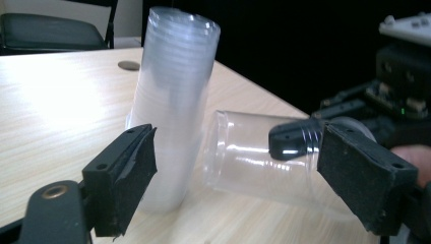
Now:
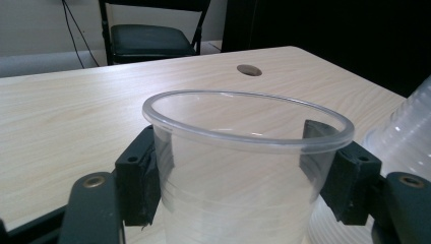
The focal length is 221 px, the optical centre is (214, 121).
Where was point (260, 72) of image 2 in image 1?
[139, 68]
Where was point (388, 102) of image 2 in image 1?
[246, 92]
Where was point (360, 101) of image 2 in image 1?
[222, 91]
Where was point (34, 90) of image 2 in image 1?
out of view
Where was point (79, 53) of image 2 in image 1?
out of view
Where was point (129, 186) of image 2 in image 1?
on the gripper
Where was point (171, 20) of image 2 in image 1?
[82, 14]
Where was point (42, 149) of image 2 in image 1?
out of view
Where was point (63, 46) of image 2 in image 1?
out of view
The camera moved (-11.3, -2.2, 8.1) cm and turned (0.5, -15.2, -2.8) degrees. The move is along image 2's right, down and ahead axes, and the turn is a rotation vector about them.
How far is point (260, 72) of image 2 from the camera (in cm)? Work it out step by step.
In image 1: (139, 68)
Lens distortion: small
Without the rotation = (139, 68) rotated by (-0.5, 15.2, 2.8) degrees = (203, 71)
Shift in x = 203 − 260 = -57 px
Pixels from centre = 203 − 214 = -11 px
Depth = (focal length × move right − pixels from centre × move ahead) ÷ shift = (221 × (-11.3) − (-11) × 8.1) ÷ (-57) = (-2497.3 − (-89.1)) ÷ (-57) = -2408.2 ÷ (-57) = 42.2 cm
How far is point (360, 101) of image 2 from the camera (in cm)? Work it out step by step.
In image 1: (222, 91)
Lens distortion: small
Without the rotation = (222, 91) rotated by (-0.5, 15.2, 2.8) degrees = (284, 94)
Shift in x = 284 − 360 = -76 px
Pixels from centre = 284 − 214 = 70 px
Depth = (focal length × move right − pixels from centre × move ahead) ÷ shift = (221 × (-11.3) − 70 × 8.1) ÷ (-76) = (-2497.3 − 567) ÷ (-76) = -3064.3 ÷ (-76) = 40.3 cm
